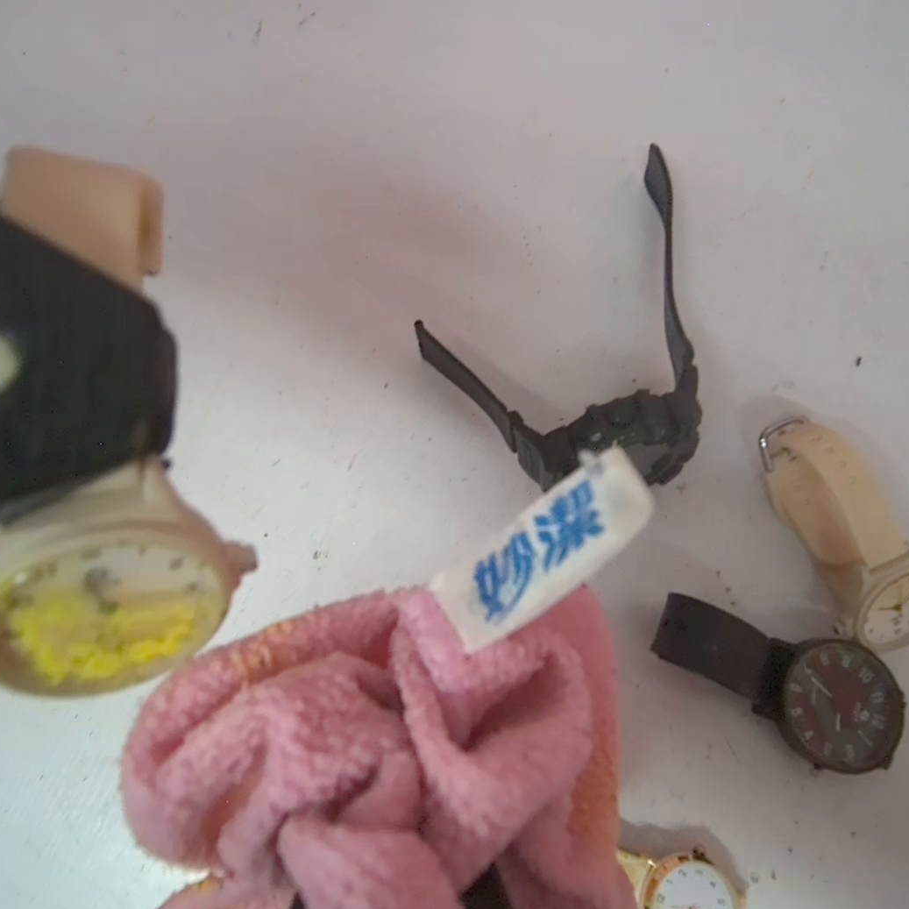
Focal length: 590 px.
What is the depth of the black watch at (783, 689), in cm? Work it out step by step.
Real span ≈ 8.2 cm
Opposite edges: (659, 656), (904, 723)
Span in pixels = √((904 - 659)² + (723 - 656)²) = 254 px
Depth = focal length · real span / span in pixels = 590 · 8.2 / 254 = 19.0 cm
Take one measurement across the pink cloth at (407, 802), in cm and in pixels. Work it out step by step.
Real span ≈ 7.1 cm
Opposite edges: (125, 804), (616, 802)
Span in pixels = √((616 - 125)² + (804 - 802)²) = 491 px
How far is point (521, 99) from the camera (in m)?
0.293
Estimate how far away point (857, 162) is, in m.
0.257
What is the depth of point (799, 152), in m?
0.263
